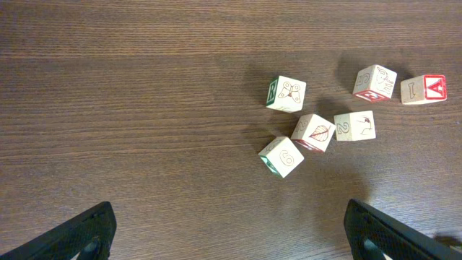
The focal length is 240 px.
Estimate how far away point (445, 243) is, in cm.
29.9
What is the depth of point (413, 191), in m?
0.296
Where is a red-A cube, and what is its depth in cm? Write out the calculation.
Position in the image: (424, 88)
Endpoints: (423, 75), (423, 103)
Size in pixels = 103 - 75 = 28 px
Actual size ≈ 3.3 cm
Distance = focal length × actual size / size in pixels = 240 × 3.3 / 28 = 28.3 cm
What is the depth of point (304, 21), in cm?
28.3
